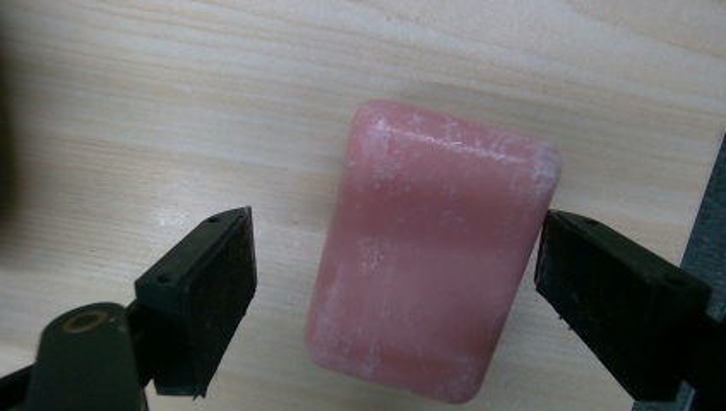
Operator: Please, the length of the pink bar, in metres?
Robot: Roughly 0.072m
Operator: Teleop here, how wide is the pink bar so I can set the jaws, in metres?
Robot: Roughly 0.049m
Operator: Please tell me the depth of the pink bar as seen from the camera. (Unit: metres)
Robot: Roughly 0.089m
